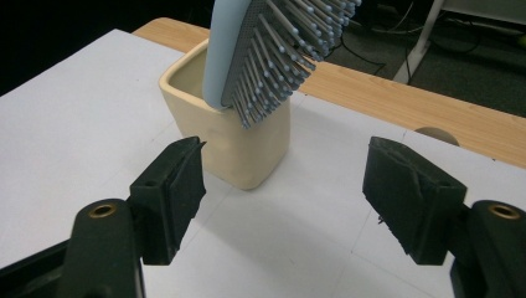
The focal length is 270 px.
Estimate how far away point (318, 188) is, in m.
0.25
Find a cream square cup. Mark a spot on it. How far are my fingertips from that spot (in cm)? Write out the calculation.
Where the fingertips would meet: at (283, 164), depth ≈ 11.2 cm
Cream square cup: at (243, 152), depth ≈ 20.5 cm
Forward = object depth − fingertip depth = 20.5 − 11.2 = 9.3 cm
Right of the fingertips ≈ -2.3 cm
Down from the fingertips ≈ -0.4 cm
Straight-line distance = √(forward² + right² + down²) = √(9.3² + (-2.3)² + (-0.4)²) = 9.6 cm
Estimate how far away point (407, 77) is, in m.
1.31
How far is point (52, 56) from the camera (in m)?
0.92
